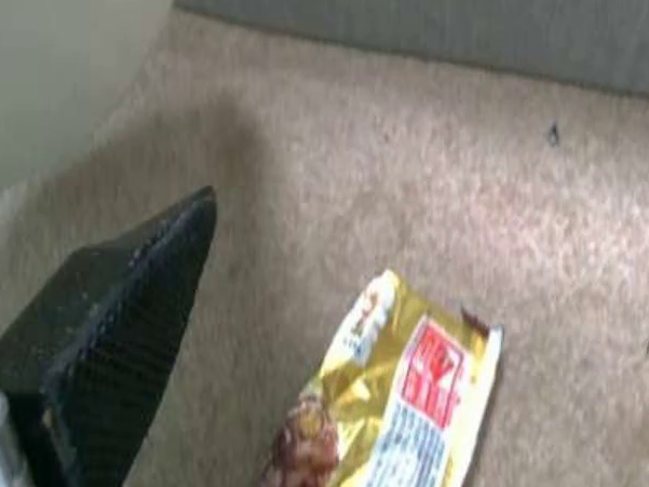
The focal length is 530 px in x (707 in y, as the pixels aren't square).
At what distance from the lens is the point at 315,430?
23.1cm

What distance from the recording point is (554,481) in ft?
0.786

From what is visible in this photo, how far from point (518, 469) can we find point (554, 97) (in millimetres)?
202

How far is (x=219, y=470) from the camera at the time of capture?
258mm

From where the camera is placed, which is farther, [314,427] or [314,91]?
[314,91]

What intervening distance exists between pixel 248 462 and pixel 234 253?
9.3 cm

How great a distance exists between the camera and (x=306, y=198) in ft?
1.075

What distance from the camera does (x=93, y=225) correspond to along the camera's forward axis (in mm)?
330

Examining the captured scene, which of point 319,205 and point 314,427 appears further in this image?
point 319,205

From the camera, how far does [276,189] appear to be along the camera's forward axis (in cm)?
33.2

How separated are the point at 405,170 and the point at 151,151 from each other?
16.3cm

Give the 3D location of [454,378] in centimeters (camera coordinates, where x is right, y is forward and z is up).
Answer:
(6.3, 25.0, -4.9)

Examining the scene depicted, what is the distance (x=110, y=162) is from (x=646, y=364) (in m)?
0.329

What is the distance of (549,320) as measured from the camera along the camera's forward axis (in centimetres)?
27.7

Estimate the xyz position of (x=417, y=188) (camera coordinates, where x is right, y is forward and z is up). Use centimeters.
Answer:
(5.9, 32.5, 2.6)

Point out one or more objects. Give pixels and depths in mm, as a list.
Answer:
- gold snack wrapper [380, 420]: 235 mm

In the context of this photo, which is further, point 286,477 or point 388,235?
point 388,235

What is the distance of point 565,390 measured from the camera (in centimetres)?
25.8
